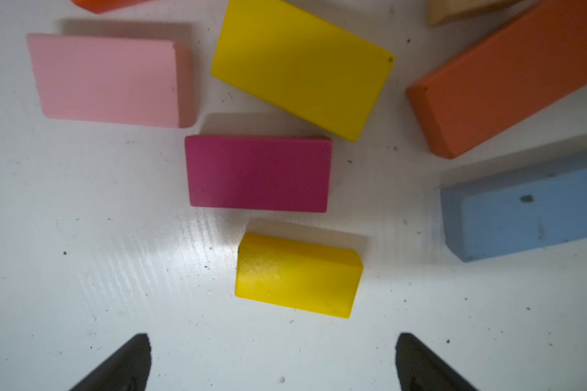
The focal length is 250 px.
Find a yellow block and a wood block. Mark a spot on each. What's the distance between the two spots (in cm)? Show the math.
Yellow block: at (285, 57), depth ≈ 9.2 cm
Wood block: at (556, 47), depth ≈ 8.4 cm
Offset across the image ≈ 9.2 cm
Depth offset = 9.2 − 8.4 = 0.8 cm
Total distance = √(offset across the image² + depth offset²) = √(9.2² + 0.8²) = 9.2 cm
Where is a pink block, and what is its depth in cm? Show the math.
Pixel: (103, 79)
Edge pixels: (35, 77), (192, 85)
Apparent size = √((192 − 35)² + (85 − 77)²) = 157 px
Actual size ≈ 6.1 cm
Distance from the camera = focal length × actual size / apparent size = 250 × 6.1 / 157 = 9.7 cm
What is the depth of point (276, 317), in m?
0.142
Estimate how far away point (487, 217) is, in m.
0.101
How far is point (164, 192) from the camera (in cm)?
12.4
